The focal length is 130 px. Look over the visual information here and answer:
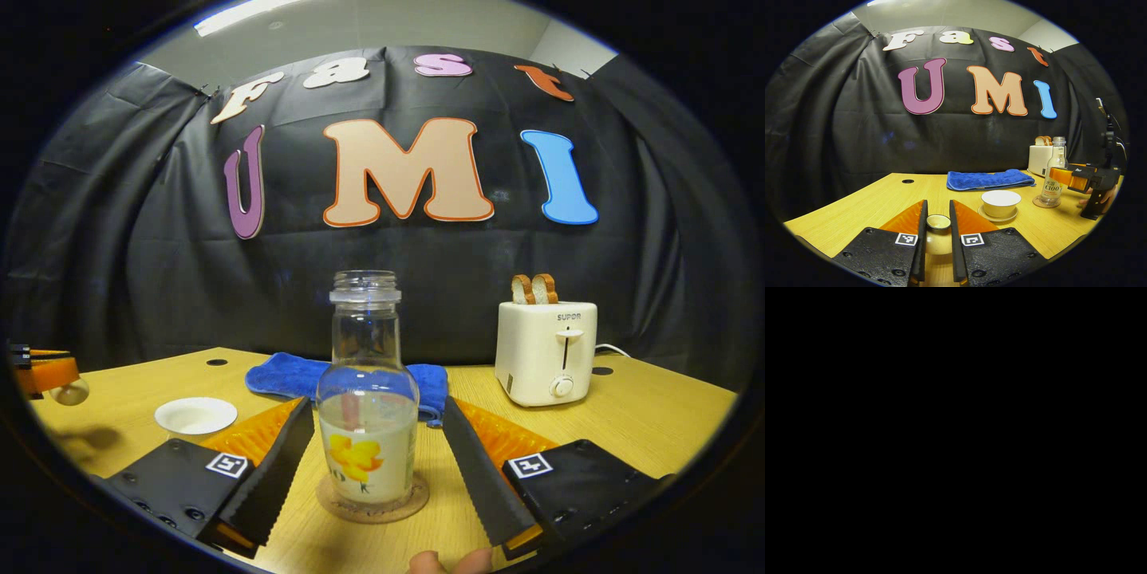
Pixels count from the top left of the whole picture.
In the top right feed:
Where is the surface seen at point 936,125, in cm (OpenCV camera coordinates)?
(-9.2, -10.2, 60.2)

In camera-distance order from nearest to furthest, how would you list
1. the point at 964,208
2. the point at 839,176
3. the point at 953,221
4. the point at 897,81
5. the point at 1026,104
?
the point at 953,221, the point at 964,208, the point at 839,176, the point at 897,81, the point at 1026,104

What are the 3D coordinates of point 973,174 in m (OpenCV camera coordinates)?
(0.078, 0.152, 0.540)

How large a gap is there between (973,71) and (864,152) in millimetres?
727

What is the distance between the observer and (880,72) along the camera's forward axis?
54.6 cm

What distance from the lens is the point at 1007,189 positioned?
0.40m

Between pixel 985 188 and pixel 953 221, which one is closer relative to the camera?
pixel 953 221

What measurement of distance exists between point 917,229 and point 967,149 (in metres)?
0.56

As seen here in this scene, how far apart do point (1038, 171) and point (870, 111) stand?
3.030ft

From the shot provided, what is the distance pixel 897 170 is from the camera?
621 mm

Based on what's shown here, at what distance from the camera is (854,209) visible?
7.31 inches

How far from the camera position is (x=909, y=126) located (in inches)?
24.03

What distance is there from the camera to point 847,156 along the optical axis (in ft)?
1.51

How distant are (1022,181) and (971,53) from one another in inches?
30.83

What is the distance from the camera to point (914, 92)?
1.828 feet

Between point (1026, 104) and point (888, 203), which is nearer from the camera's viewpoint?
point (888, 203)

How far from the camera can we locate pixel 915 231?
0.244 feet
